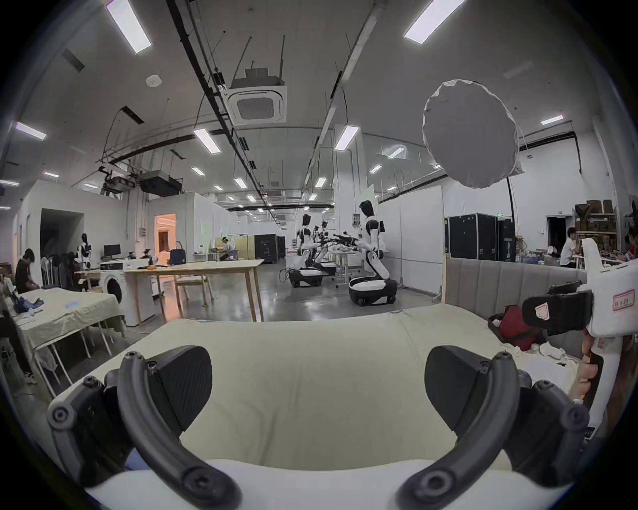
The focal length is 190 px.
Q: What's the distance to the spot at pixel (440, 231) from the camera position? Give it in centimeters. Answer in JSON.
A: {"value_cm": 248}
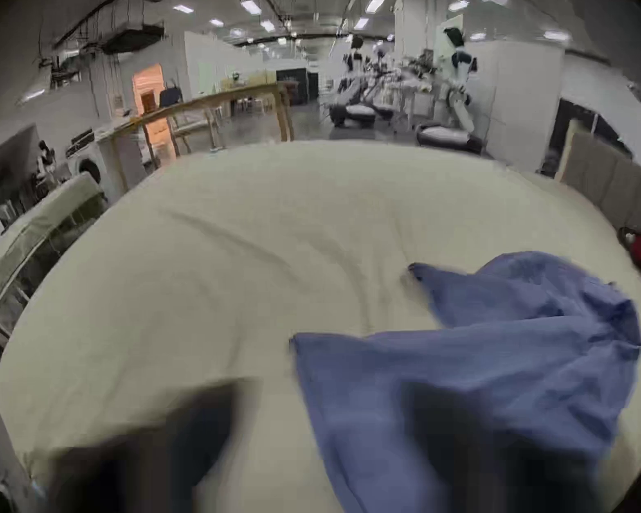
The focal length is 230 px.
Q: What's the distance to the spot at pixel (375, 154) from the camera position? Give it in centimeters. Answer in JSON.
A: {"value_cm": 71}
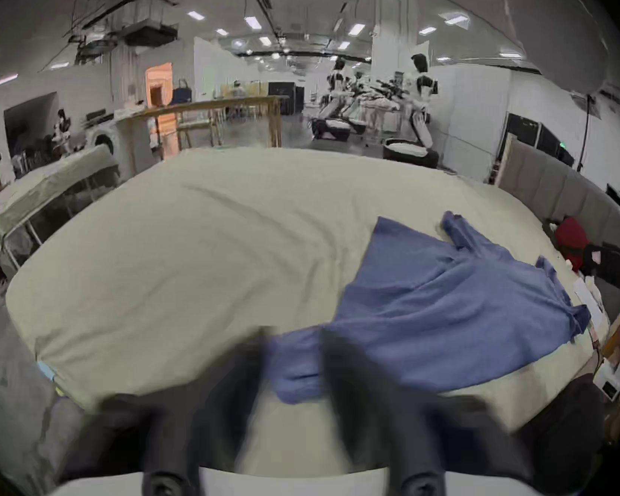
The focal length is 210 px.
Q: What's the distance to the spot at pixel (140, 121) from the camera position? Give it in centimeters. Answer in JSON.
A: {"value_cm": 158}
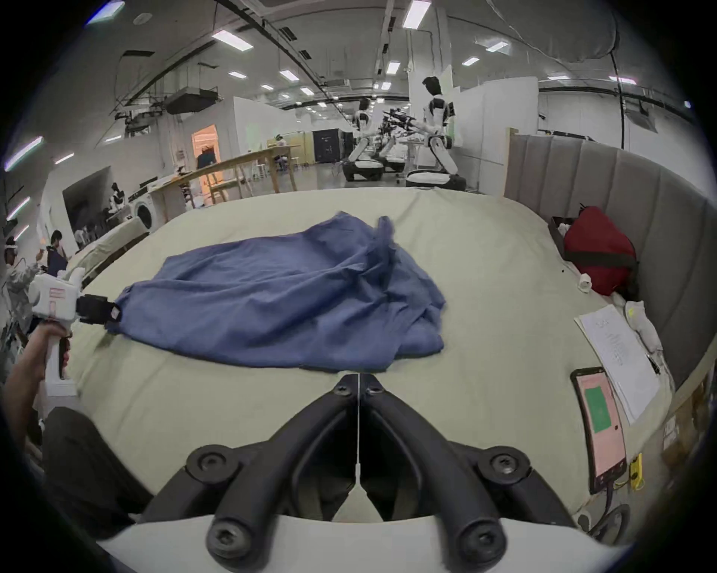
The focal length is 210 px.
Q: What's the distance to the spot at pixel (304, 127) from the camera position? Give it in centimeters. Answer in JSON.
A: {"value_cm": 613}
